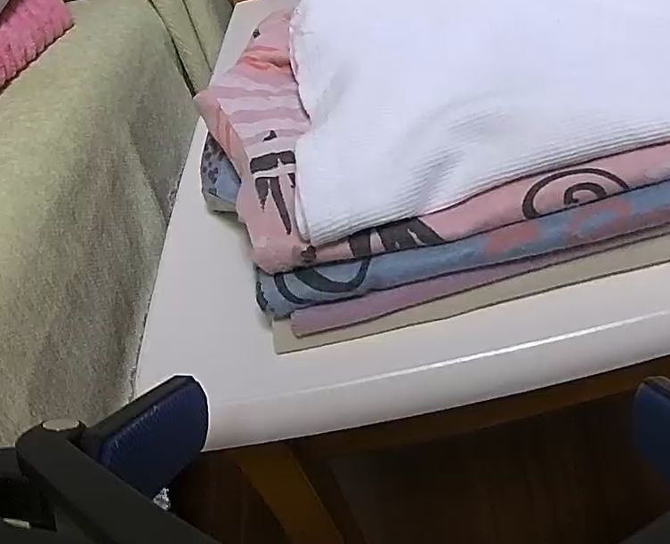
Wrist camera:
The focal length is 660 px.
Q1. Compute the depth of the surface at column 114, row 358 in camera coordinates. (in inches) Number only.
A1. 17.9

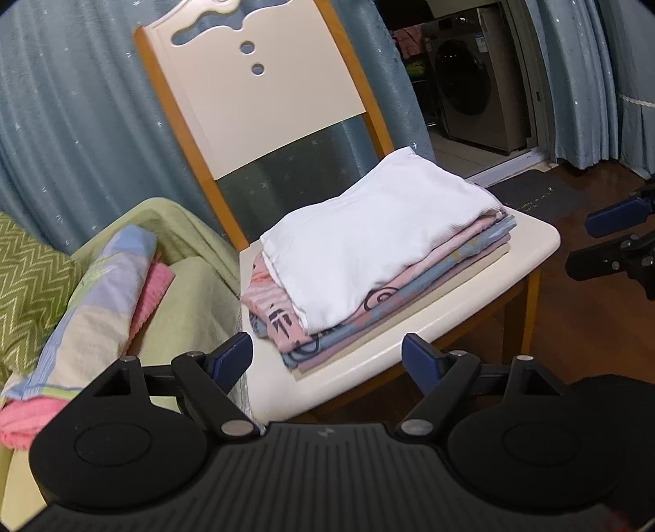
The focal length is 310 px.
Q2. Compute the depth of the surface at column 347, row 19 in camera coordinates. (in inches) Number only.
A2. 24.5

